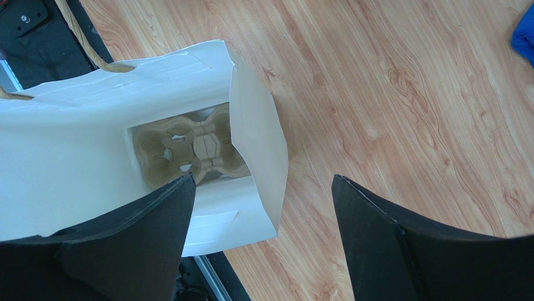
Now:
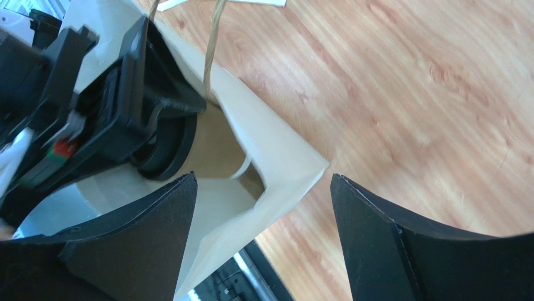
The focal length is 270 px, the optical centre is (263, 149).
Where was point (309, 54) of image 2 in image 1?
[282, 31]
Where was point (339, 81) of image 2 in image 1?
[307, 65]
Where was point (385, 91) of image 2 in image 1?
[347, 83]
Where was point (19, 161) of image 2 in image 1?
moved
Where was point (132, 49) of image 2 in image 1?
moved
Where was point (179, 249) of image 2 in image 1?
on the gripper
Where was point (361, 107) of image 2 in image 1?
[323, 95]
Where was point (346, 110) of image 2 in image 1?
[310, 95]
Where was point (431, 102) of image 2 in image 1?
[384, 101]
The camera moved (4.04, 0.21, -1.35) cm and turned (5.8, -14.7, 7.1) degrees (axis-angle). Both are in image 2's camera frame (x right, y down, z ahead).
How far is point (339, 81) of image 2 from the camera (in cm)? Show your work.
Same point in image 1: (307, 65)
Lens distortion: small
Without the rotation = (307, 65) rotated by (-5.8, 14.7, -7.1) degrees = (370, 80)
Parallax in x = 370 - 339 = 31 px
Pixels from centre = 370 - 263 = 107 px
Depth = (focal length * move right - pixels from centre * move ahead) / parallax = (270 * 4.04 - 107 * (-1.35)) / 31 = (1090.8 - (-144.45)) / 31 = 1235.25 / 31 = 39.8 cm
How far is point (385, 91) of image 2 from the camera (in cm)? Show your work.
Same point in image 1: (347, 83)
Lens distortion: small
Without the rotation = (347, 83) rotated by (-5.8, 14.7, -7.1) degrees = (420, 90)
Parallax in x = 420 - 385 = 35 px
Pixels from centre = 420 - 263 = 157 px
Depth = (focal length * move right - pixels from centre * move ahead) / parallax = (270 * 4.04 - 157 * (-1.35)) / 35 = (1090.8 - (-211.95)) / 35 = 1302.75 / 35 = 37.2 cm
